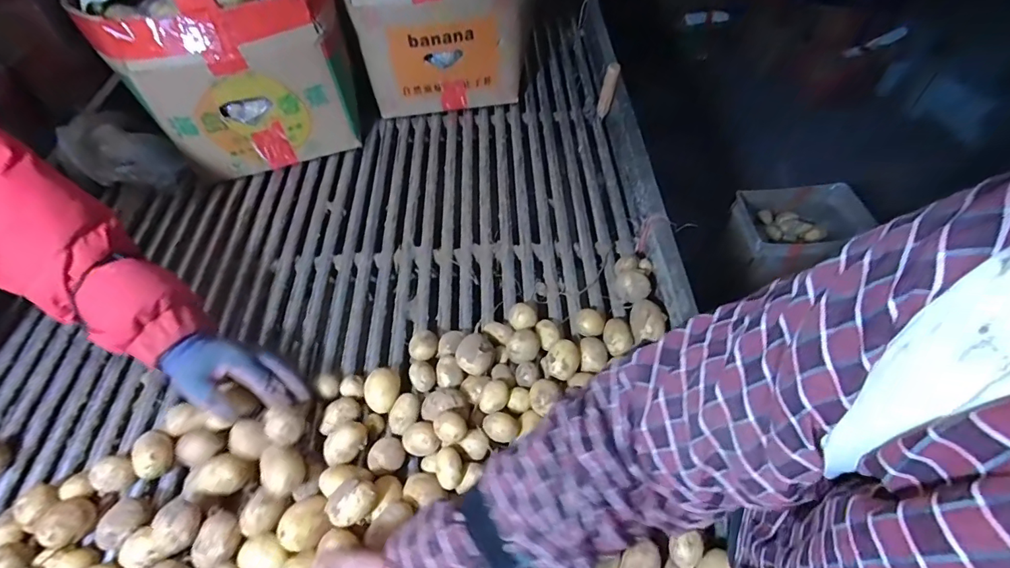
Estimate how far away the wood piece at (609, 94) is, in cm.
82.1
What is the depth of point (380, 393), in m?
0.542
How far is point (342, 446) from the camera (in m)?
0.494
